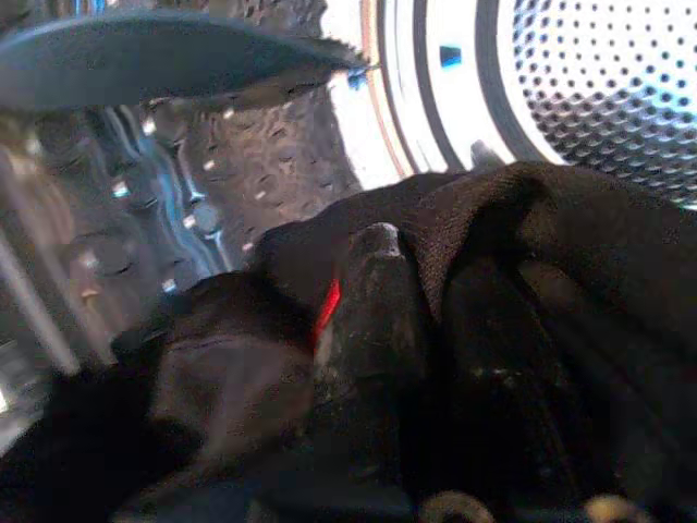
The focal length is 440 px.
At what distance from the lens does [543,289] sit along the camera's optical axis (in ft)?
0.264

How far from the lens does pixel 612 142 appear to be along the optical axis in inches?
15.58

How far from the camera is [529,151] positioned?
43.0 cm

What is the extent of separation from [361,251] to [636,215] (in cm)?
4.5

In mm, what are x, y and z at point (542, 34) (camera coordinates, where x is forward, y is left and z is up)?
(398, -177, 202)

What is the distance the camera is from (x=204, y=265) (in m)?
0.297

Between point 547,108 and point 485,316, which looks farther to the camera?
point 547,108

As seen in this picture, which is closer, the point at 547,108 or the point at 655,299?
the point at 655,299

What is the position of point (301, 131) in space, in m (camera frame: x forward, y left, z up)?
(0.396, 0.043, 0.113)

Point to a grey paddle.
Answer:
(164,56)

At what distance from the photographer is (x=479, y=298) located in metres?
0.068

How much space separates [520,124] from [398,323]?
0.421m

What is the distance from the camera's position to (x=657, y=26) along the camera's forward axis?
1.192 feet

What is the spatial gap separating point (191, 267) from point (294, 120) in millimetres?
175

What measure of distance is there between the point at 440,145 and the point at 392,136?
49 millimetres

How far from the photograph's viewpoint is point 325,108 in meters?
0.406

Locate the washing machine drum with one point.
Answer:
(588,75)

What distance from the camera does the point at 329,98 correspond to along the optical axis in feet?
1.330
